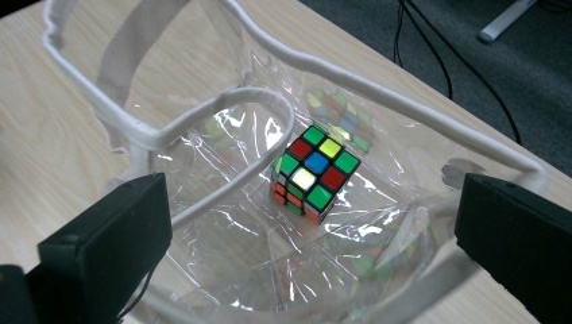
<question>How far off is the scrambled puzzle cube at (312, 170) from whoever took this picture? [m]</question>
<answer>Estimated at 0.237 m.</answer>
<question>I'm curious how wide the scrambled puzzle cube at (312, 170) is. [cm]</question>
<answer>I'd put it at 5.3 cm.</answer>
